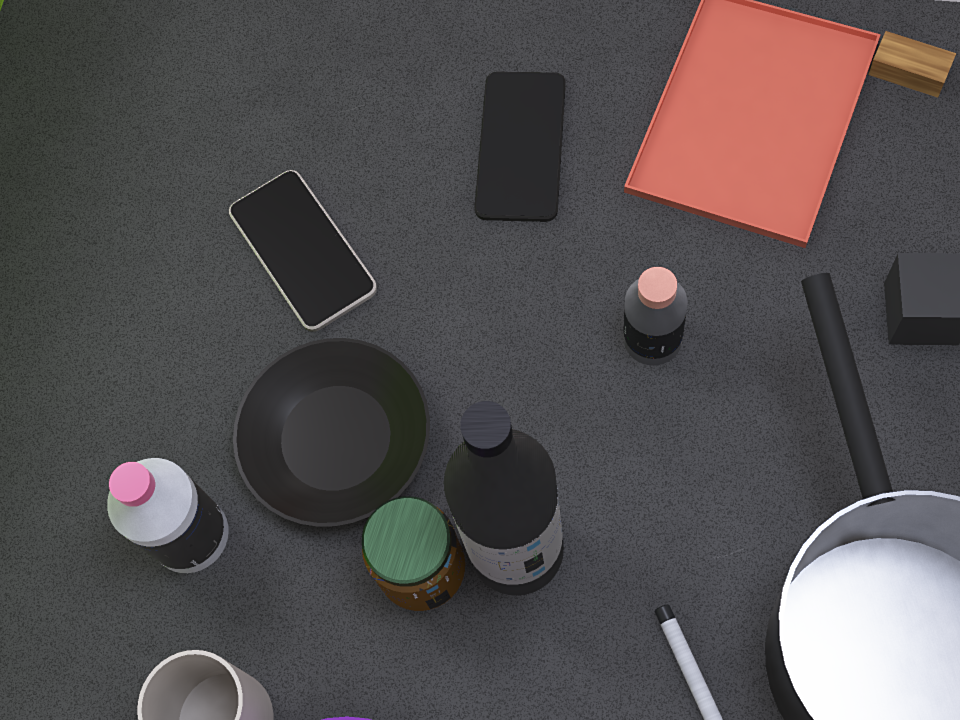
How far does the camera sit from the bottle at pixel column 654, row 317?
About 102.5 centimeters.

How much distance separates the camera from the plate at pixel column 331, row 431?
About 109.9 centimeters.

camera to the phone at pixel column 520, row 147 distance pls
About 118.3 centimeters.

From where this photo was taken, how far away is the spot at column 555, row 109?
About 119.5 centimeters.

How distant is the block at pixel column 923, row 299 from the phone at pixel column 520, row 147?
About 37.6 centimeters.

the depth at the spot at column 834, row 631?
About 100.1 centimeters.

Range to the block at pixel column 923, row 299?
About 104.2 centimeters.

